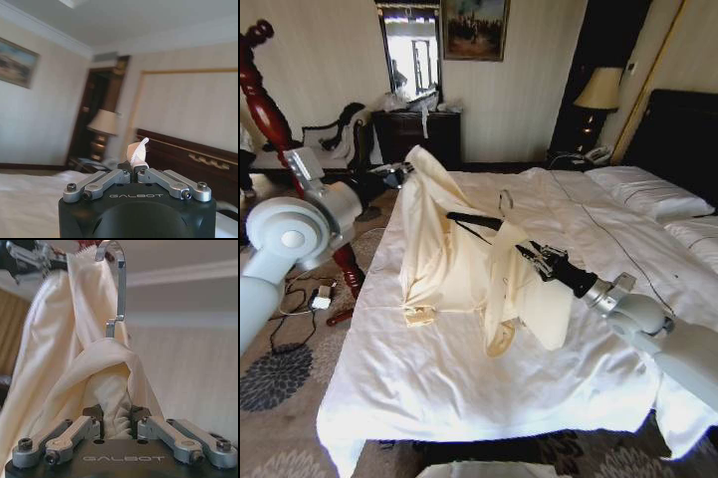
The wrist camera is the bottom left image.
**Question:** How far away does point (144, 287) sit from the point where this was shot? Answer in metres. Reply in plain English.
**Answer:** Along the camera's viewing axis, point (144, 287) is 3.870 metres out.

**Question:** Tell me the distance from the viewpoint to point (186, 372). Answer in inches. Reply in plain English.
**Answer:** Point (186, 372) lies at roughly 163.4 inches from the camera.

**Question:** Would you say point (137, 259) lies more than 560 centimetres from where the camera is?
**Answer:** no

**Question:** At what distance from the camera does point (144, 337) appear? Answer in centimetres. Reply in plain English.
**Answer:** The distance from the camera to point (144, 337) is 483.8 centimetres.

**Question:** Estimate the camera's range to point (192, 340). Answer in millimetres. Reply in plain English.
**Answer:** From the viewpoint of this photo, point (192, 340) is 4235 millimetres away.

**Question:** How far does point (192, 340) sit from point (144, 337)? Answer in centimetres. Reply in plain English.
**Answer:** The distance of point (144, 337) from point (192, 340) is about 87.4 centimetres.

